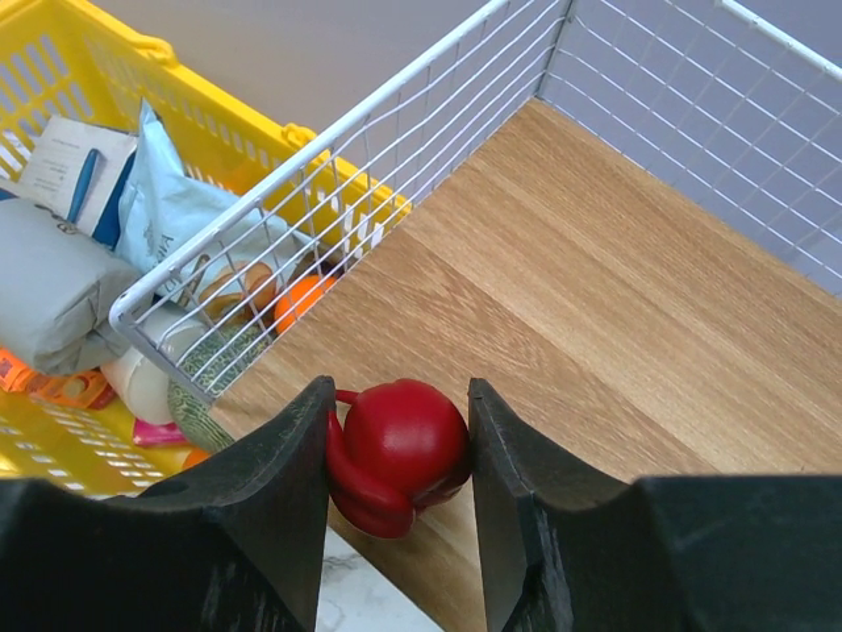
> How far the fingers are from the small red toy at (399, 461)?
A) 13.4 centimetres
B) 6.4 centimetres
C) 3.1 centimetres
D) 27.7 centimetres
C)
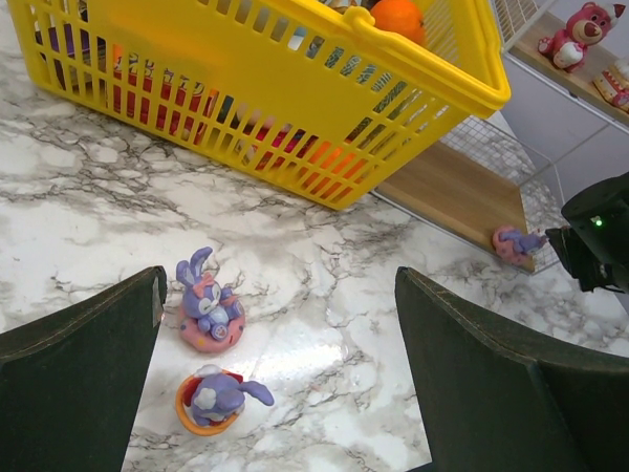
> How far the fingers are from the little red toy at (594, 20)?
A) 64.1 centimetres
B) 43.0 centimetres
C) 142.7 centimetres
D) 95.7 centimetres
B)
